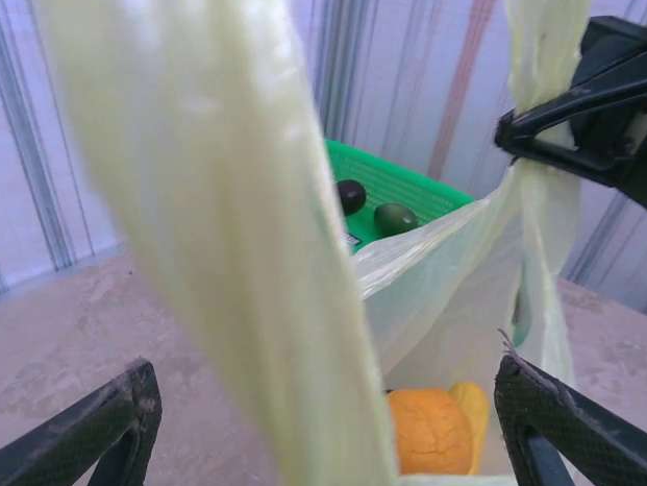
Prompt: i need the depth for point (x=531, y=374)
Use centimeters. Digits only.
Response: 8.1

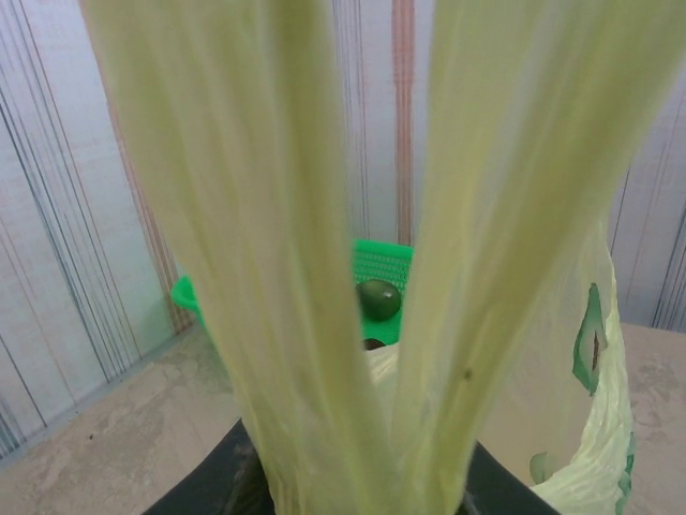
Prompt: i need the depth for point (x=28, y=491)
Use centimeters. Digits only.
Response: 41.2

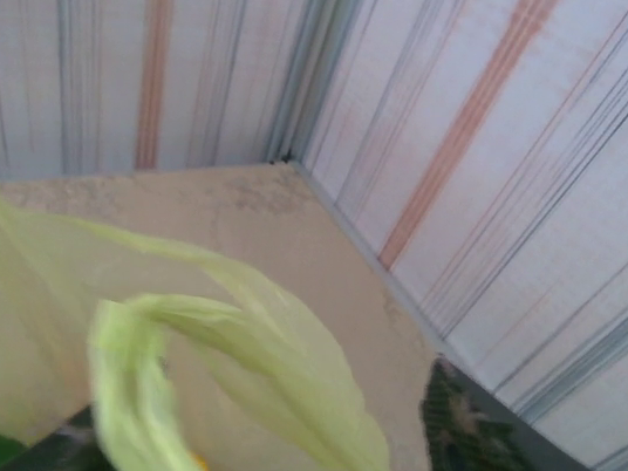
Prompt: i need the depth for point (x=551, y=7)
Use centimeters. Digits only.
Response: 45.7

